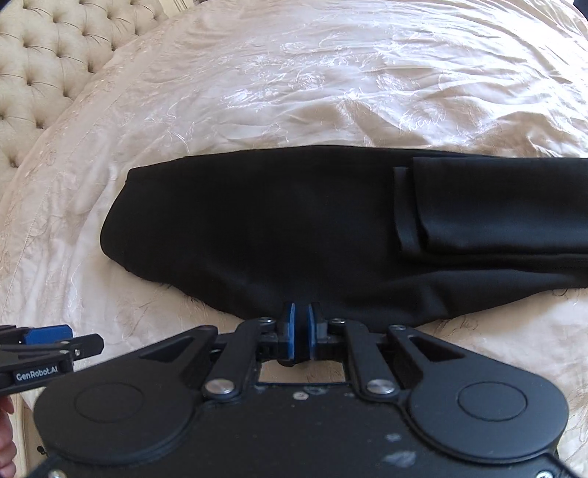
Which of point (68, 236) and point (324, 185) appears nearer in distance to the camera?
point (324, 185)

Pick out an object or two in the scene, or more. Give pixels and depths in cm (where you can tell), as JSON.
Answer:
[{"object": "bed", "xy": [330, 81], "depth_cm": 32.8}, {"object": "tufted headboard", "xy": [55, 55]}, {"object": "black pants", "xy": [276, 228], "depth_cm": 23.7}]

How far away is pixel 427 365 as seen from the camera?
0.062 m

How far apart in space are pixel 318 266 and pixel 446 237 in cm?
10.2

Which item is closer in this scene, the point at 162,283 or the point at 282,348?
the point at 282,348

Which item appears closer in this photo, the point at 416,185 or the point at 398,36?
the point at 416,185

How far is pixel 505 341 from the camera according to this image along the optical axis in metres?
0.148

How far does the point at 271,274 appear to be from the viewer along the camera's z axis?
22.0 cm

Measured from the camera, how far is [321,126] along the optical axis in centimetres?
28.6

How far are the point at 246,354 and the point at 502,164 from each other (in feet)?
0.870

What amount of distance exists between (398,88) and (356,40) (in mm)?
196

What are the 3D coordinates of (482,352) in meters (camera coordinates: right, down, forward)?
(0.128, 0.078, 0.151)

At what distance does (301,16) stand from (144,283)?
0.724 m

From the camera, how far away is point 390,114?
26.8 cm

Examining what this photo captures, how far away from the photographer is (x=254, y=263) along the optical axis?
23.0cm

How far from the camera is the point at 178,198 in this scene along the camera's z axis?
0.939ft

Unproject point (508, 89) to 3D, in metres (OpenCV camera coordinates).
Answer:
(0.284, -0.211, 0.250)

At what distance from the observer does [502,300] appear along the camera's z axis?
156 millimetres
